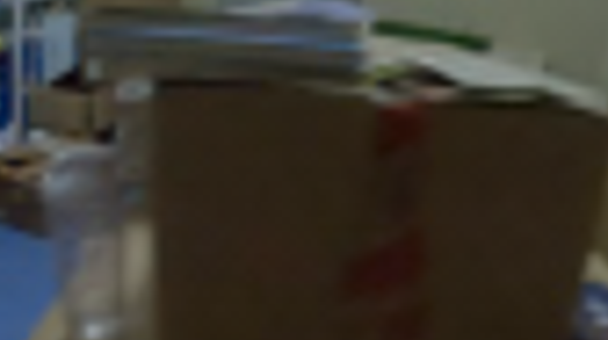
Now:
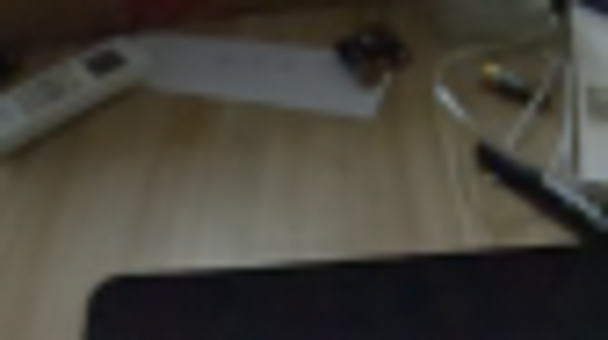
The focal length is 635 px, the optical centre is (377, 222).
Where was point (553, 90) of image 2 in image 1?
out of view
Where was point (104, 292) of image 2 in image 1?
out of view
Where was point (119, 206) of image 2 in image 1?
out of view
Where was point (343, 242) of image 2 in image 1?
out of view
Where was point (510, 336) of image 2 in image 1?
out of view
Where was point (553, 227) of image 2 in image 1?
out of view
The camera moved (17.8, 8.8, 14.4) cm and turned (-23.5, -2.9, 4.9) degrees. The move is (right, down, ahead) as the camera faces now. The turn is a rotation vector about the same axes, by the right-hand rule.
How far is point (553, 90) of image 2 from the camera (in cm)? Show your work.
Match in image 1: out of view, so can't triangulate
Depth by eye ≈ 42.1 cm
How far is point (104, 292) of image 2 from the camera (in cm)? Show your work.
Match in image 1: out of view, so can't triangulate
Depth by eye ≈ 27.7 cm
